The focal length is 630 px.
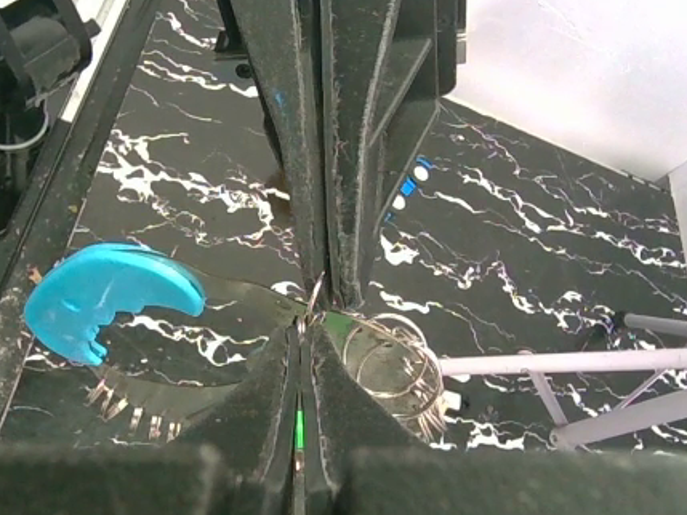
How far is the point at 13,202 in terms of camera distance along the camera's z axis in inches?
18.76

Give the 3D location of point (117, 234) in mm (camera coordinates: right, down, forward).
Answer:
(-186, -19, 507)

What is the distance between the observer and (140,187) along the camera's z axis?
0.533m

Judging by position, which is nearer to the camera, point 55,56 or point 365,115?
point 365,115

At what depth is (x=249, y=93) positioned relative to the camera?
63.2 centimetres

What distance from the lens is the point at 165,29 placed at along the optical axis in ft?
2.037

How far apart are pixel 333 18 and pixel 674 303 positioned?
766mm

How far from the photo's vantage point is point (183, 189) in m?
0.550

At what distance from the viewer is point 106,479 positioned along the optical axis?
32 mm

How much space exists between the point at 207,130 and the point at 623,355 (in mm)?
401

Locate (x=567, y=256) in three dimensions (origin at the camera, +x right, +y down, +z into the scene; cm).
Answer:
(25.5, -0.1, 73.2)

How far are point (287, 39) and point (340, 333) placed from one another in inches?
2.75

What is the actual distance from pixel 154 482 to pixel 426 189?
2.168ft

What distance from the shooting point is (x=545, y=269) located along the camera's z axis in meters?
0.706

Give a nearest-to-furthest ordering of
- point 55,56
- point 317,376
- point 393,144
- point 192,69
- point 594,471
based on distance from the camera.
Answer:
1. point 594,471
2. point 317,376
3. point 393,144
4. point 55,56
5. point 192,69

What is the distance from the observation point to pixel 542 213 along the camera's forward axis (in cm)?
74.4

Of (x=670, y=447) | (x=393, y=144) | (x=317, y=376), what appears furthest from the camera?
(x=670, y=447)

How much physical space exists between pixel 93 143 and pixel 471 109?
45.5cm

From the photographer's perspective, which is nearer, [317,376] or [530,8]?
[317,376]

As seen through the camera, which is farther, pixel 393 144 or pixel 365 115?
pixel 393 144

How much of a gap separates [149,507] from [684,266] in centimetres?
90.5

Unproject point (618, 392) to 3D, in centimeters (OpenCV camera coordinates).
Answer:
(28.9, 14.2, 67.4)

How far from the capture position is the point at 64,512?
0.031 meters
